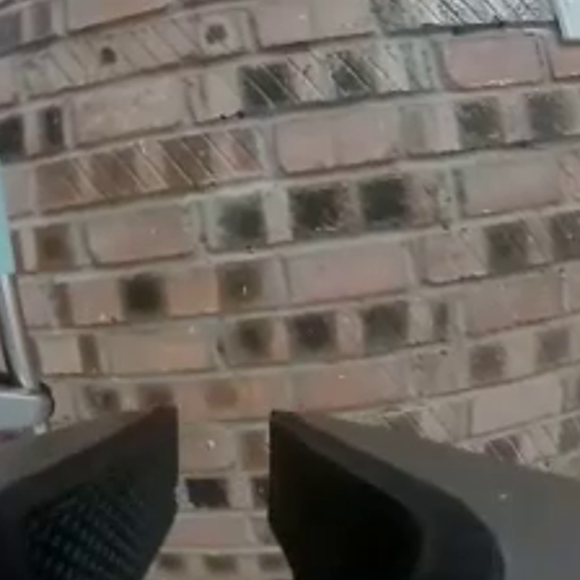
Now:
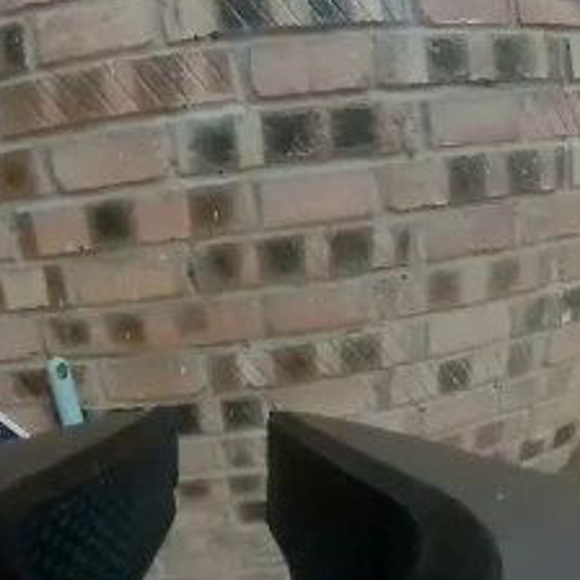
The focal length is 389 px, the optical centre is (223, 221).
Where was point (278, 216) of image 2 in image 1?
[308, 291]
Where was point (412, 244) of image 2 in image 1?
[451, 318]
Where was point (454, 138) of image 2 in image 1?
[491, 205]
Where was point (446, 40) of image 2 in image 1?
[477, 103]
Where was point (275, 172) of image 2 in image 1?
[304, 247]
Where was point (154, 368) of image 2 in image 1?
[182, 441]
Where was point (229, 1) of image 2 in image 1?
[253, 79]
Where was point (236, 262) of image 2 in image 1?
[266, 338]
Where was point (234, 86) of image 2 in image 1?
[261, 163]
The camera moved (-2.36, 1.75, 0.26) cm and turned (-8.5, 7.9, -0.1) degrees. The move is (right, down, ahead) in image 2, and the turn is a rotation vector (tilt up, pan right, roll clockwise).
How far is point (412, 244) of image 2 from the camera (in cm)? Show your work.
In image 1: (451, 318)
Lens distortion: too large to triangulate
Depth ≈ 38.1 cm
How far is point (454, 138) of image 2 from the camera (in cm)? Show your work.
In image 1: (491, 205)
Lens distortion: too large to triangulate
Depth ≈ 35.7 cm
